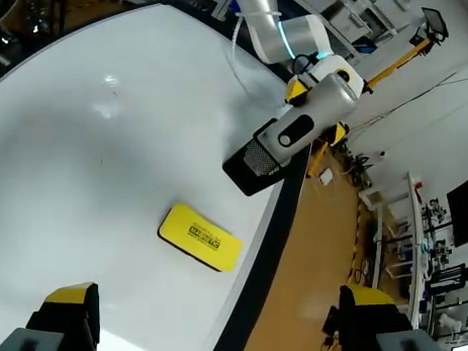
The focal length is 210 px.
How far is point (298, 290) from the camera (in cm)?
132.2
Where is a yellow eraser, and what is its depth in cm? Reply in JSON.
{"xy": [204, 241], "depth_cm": 27.2}
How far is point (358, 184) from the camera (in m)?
2.25
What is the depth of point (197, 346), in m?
0.24
